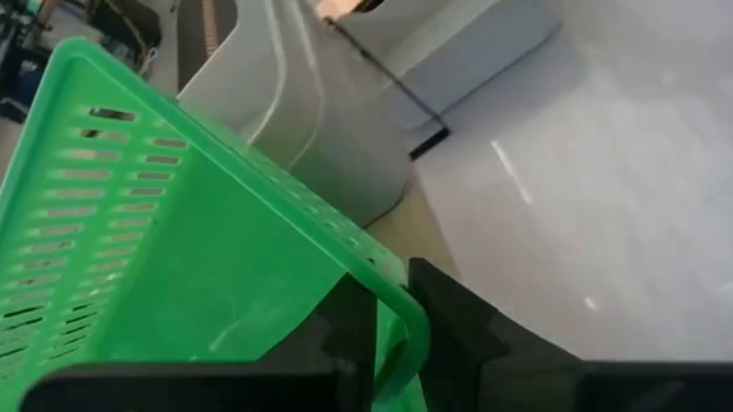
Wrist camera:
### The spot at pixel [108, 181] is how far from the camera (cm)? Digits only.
14.4

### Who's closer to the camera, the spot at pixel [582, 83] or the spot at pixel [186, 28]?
spot at pixel [582, 83]

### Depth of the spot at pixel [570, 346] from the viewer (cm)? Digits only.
29.0

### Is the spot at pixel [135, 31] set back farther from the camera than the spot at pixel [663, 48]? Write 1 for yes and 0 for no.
1

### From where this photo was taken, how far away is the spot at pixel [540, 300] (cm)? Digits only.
31.2

